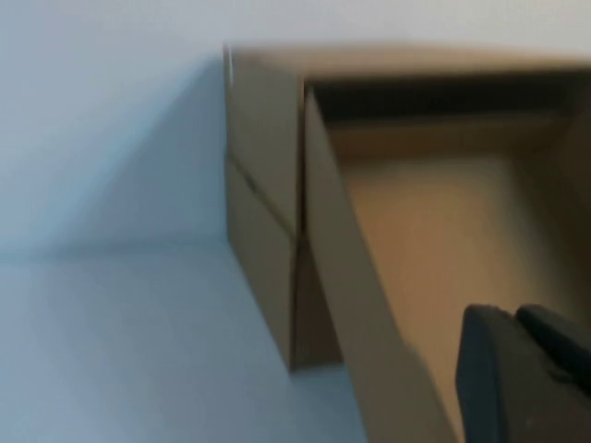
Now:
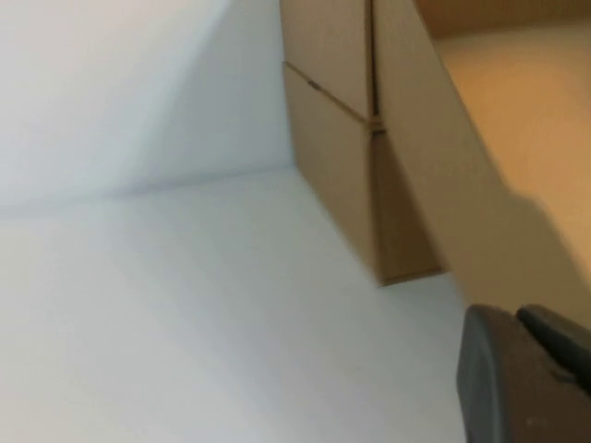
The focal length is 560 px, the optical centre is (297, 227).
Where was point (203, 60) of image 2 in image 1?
[149, 138]
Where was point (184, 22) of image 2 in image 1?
[135, 104]
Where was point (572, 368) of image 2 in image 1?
on the gripper
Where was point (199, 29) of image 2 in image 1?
[149, 111]
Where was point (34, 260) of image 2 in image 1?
out of view
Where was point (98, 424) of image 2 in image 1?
out of view
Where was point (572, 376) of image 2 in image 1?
on the gripper
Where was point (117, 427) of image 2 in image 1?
out of view
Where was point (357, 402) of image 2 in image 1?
out of view
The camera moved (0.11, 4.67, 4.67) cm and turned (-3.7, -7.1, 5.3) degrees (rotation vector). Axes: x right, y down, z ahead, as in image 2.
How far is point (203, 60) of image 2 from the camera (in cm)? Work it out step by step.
Same point in image 1: (149, 138)
Lens distortion: small
With the camera's turn undone = (149, 138) rotated by (3.7, 7.1, -5.3) degrees = (211, 114)
Disparity in y = 114 - 60 = 54 px
Pixels from centre = 114 - 227 = -113 px
Depth = (focal length · move down - pixels from centre · move ahead) / disparity = (560 · 4.67 - (-113) · 4.67) / 54 = (2615.2 - (-527.71)) / 54 = 3142.91 / 54 = 58.2 cm
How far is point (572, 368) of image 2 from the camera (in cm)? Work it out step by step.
Same point in image 1: it moves with the camera, so can't triangulate
Depth by eye ≈ 9.1 cm
